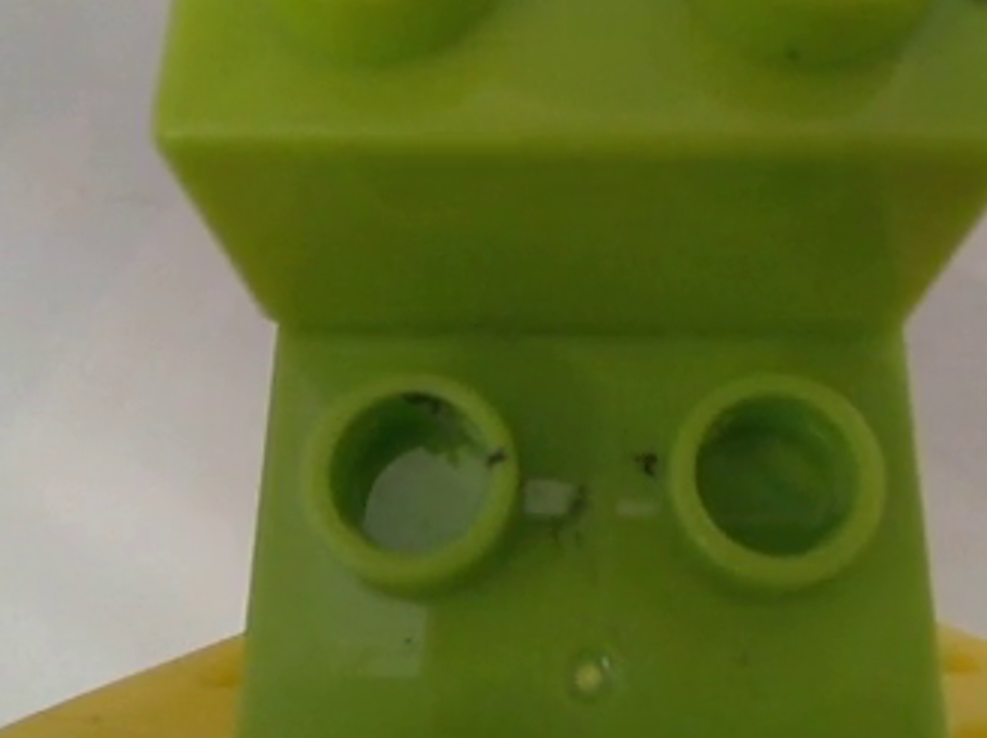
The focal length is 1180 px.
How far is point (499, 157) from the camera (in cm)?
5.4
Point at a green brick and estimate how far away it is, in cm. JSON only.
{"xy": [517, 97], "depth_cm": 5.4}
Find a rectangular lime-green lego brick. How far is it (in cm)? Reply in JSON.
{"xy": [604, 667], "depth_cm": 6.0}
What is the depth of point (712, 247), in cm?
6.0
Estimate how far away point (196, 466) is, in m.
0.170
